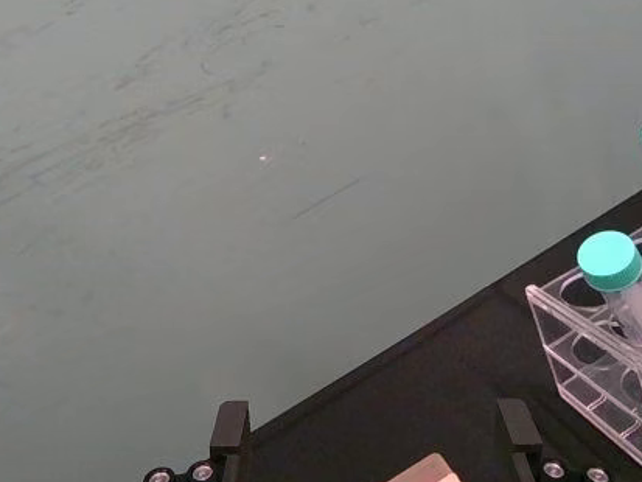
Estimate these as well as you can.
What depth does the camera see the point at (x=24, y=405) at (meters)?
0.734 m.
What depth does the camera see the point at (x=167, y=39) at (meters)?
0.668 m.
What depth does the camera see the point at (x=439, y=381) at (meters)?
0.460 m.
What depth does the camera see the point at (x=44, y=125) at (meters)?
0.656 m.
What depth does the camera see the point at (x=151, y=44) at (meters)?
0.664 m.
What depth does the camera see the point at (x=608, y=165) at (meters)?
0.925 m.
